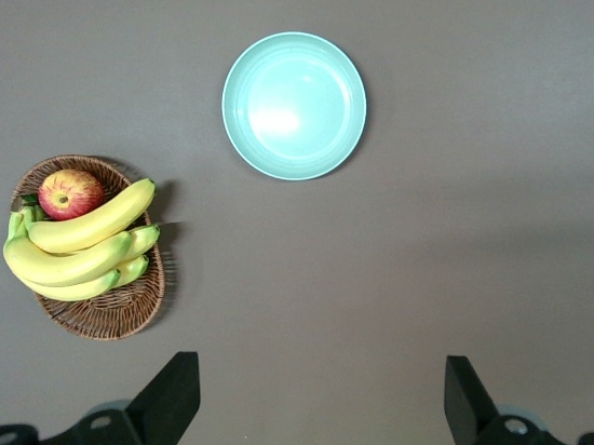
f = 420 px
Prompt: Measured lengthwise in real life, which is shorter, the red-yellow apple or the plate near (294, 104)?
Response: the red-yellow apple

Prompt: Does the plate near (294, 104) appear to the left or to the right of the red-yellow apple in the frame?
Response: right

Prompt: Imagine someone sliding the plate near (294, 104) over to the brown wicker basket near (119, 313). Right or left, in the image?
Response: left

